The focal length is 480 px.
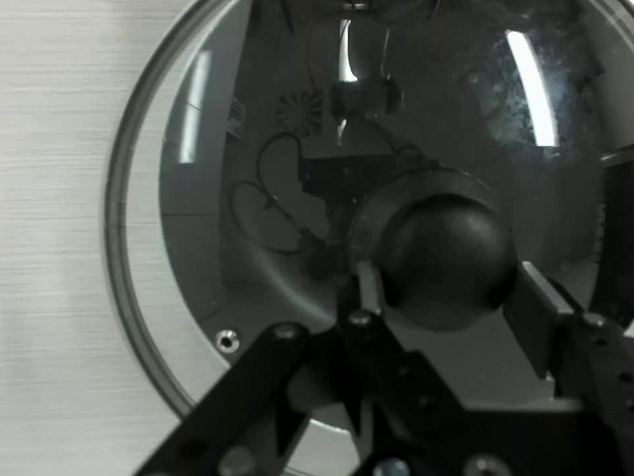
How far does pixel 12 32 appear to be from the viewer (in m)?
0.32

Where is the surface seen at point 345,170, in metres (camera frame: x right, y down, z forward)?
(0.014, -0.032, 0.231)

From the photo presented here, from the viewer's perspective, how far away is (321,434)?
391 mm

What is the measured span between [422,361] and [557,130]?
0.17m

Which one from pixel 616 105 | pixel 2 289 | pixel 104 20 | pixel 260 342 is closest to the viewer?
pixel 260 342

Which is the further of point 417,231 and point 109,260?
point 109,260

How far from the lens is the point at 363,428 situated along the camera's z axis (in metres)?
0.11

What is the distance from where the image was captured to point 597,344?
11.1 cm

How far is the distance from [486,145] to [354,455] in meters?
0.28

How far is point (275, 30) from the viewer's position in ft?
0.71

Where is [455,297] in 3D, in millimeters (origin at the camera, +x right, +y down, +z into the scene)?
(46, 20, 158)

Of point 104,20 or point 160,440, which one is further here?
point 160,440

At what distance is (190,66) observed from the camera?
8.34 inches

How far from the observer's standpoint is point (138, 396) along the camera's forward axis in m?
0.39

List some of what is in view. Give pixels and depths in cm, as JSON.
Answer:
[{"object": "round knob", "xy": [449, 240], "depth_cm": 15.8}]

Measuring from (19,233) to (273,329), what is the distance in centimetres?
30.8

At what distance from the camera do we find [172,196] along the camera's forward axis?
0.23 m

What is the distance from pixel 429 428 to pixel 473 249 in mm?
87
